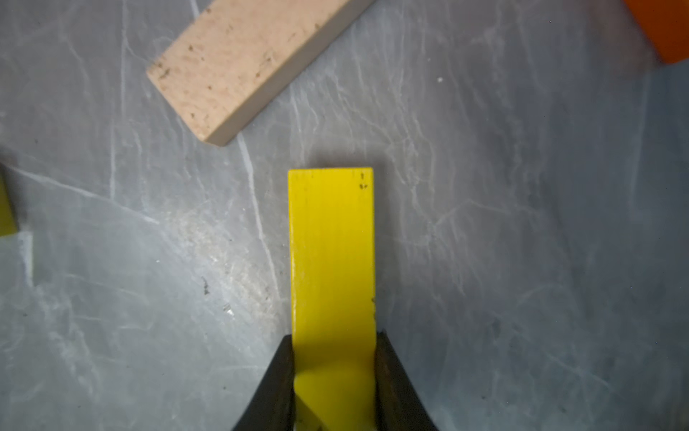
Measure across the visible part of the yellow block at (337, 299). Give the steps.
Actual size ≈ 2.8 cm
Edge pixels: (291, 301), (374, 299)
Size in pixels = √((374 − 291)² + (301 − 299)²) = 83 px
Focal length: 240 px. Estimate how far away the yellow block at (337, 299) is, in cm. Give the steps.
Depth = focal length × actual size / size in pixels = 240 × 2.8 / 83 = 8.1 cm
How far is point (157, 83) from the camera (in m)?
0.08
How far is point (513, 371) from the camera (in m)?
0.11
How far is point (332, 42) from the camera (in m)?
0.10
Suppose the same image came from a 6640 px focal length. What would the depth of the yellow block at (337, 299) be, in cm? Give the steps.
Depth = focal length × actual size / size in pixels = 6640 × 2.8 / 83 = 224.0 cm
